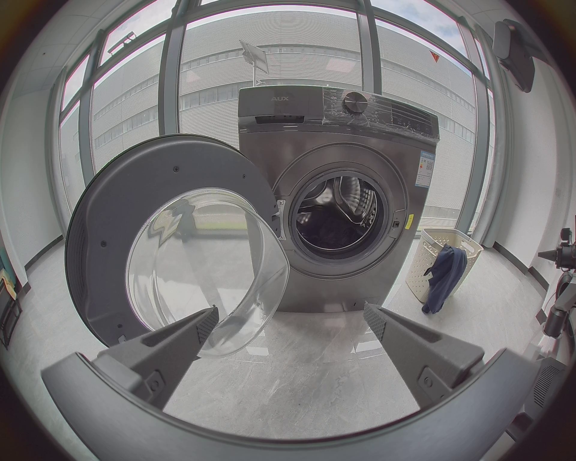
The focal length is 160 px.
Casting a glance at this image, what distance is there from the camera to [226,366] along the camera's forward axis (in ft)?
1.485

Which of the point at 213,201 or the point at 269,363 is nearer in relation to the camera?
the point at 213,201

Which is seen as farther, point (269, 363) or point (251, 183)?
point (269, 363)

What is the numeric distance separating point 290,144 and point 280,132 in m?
0.039

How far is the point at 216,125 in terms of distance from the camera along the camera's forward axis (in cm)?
100.4

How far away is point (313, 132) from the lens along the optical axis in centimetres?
35.4

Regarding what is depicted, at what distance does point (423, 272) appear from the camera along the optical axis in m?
0.662

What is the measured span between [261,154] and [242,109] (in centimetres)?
13.0

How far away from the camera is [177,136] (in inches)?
6.79

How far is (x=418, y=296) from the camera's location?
0.683 m

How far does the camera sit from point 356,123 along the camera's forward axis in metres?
0.330

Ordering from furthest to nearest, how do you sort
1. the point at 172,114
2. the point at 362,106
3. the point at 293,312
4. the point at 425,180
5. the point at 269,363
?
1. the point at 172,114
2. the point at 293,312
3. the point at 269,363
4. the point at 425,180
5. the point at 362,106

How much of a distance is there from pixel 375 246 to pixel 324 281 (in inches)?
9.02

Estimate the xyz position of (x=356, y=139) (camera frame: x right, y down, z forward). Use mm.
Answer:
(180, -238, 354)

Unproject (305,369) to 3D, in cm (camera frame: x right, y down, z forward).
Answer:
(6.6, 51.9, 45.9)

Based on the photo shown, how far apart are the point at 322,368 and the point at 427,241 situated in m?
0.771

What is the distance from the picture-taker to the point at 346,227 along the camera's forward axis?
2.088ft

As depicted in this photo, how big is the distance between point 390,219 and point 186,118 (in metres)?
1.530

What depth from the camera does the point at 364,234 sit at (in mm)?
573

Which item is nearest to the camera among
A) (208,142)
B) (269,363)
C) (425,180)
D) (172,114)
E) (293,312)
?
(208,142)

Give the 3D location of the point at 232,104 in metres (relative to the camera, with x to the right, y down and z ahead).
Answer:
(-0.415, -0.940, 0.933)

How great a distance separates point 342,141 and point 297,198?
200 millimetres

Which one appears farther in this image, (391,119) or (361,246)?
(361,246)
